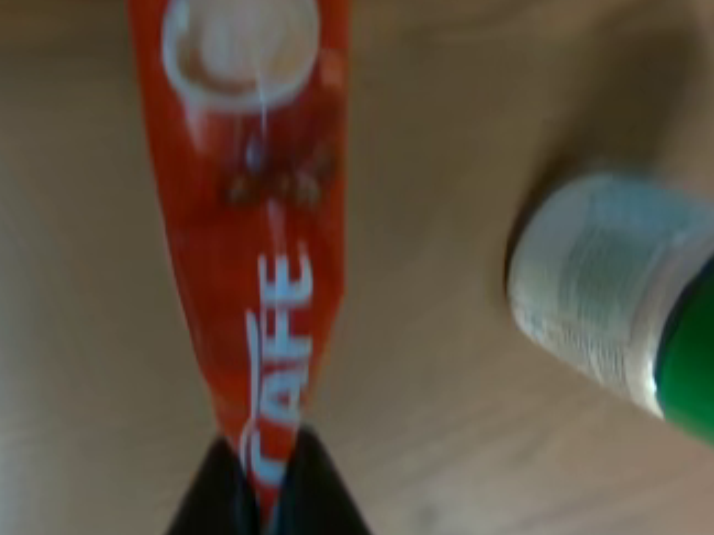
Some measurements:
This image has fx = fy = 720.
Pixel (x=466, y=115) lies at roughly 231 millimetres from the camera.
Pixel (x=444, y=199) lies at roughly 240 millimetres from the camera.
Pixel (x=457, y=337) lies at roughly 272 millimetres from the camera.
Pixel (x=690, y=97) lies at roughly 295 millimetres from the camera.
